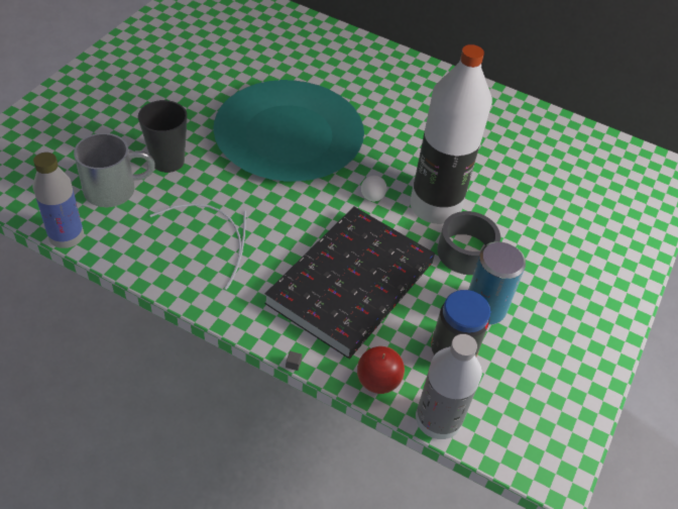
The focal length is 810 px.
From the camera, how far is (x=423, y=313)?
1.21 metres

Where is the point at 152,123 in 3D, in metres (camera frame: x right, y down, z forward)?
(-0.306, -0.215, 1.338)

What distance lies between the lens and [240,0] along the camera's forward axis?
1.69 m

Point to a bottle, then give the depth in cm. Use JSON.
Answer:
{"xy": [57, 202], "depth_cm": 116.4}

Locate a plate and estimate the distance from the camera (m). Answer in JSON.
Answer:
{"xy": [289, 130], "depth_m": 1.439}

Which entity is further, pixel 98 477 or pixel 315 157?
pixel 98 477

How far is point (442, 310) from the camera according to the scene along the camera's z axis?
110.9 cm

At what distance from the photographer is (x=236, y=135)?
1.41 meters

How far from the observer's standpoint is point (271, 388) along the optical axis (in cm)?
201.0

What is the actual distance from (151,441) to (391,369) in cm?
100.3

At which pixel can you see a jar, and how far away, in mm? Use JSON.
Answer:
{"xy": [461, 319], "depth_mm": 1081}

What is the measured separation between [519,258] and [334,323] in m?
0.28

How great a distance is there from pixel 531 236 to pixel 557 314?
15.7 cm

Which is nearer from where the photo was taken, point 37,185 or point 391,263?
point 37,185

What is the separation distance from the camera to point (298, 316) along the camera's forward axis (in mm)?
1167

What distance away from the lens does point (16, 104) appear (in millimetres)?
1434

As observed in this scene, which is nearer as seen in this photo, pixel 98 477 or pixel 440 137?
pixel 440 137

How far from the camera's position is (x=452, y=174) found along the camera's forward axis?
124.0 cm

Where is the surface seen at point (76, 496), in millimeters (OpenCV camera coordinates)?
(-580, 534, 1803)

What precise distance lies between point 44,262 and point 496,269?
1488 millimetres
